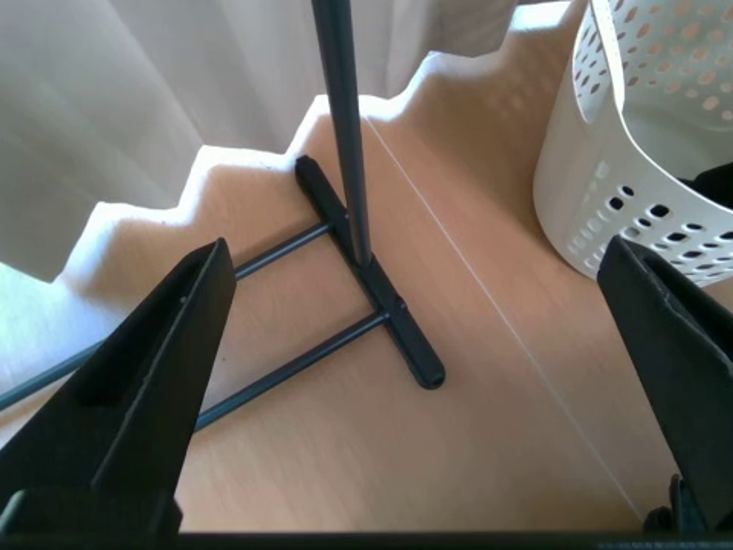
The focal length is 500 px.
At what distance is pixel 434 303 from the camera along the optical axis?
2.378 feet

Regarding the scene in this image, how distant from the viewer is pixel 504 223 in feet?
2.50

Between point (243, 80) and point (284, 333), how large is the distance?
0.34 m

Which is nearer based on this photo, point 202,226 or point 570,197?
point 570,197

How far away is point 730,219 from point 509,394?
0.35m

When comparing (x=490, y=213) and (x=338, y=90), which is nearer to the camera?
(x=338, y=90)

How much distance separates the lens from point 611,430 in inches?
25.89

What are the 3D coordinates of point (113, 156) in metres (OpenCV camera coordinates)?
(-0.307, -0.144, 0.614)

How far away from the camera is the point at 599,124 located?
1.483 ft

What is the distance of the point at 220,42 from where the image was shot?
0.57 metres

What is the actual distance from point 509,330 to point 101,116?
582 mm

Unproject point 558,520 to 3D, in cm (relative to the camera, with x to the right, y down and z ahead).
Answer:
(24.4, 31.2, 62.0)

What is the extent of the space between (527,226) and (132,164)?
0.56 metres

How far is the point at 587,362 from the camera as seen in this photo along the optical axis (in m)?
0.69

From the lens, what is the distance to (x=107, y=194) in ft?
2.31

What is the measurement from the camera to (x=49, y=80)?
494 millimetres

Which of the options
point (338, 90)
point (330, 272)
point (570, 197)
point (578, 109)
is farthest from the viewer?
point (330, 272)

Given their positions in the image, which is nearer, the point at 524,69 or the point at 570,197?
the point at 570,197

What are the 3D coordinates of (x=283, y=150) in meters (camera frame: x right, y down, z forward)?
(-0.129, -0.194, 0.782)

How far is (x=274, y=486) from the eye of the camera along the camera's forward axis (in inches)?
25.50

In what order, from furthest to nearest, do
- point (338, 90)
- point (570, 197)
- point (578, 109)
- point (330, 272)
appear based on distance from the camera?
point (330, 272)
point (570, 197)
point (578, 109)
point (338, 90)

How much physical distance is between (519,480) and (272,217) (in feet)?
1.69

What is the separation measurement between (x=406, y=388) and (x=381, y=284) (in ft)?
0.49
